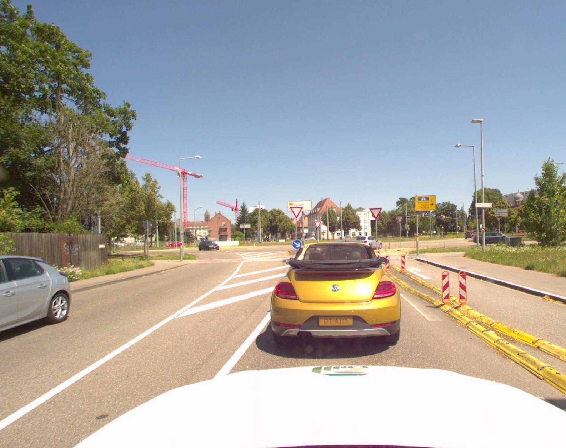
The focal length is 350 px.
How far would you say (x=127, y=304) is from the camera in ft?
31.9

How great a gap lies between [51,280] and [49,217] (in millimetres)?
13021

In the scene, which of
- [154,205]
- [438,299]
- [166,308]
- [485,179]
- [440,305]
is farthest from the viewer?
[154,205]

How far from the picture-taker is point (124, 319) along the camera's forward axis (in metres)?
7.59

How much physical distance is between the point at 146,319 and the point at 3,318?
2112 mm

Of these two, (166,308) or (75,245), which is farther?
(75,245)

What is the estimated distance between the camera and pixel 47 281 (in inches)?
294

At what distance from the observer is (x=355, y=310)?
164 inches

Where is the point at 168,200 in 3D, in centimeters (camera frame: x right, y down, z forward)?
(-1140, -234, 3825)

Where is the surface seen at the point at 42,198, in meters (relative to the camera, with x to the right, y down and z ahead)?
(-11.91, -1.25, 19.78)

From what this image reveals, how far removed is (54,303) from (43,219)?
49.3 ft

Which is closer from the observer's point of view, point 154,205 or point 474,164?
point 474,164

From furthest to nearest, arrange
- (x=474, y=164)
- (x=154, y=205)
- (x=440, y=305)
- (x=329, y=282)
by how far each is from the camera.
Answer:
(x=154, y=205) > (x=474, y=164) > (x=440, y=305) > (x=329, y=282)

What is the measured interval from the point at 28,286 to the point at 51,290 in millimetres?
610

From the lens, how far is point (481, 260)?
16.0 m

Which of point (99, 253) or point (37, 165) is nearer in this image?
point (37, 165)

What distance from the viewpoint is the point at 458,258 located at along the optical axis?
1798 centimetres

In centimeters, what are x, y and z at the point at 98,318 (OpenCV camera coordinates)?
(-382, 199, 803)

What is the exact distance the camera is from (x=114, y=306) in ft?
30.8

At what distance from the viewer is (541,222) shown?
20646mm

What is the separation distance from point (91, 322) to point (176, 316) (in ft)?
5.13

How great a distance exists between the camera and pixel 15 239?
47.5 feet

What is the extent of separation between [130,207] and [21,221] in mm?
22046
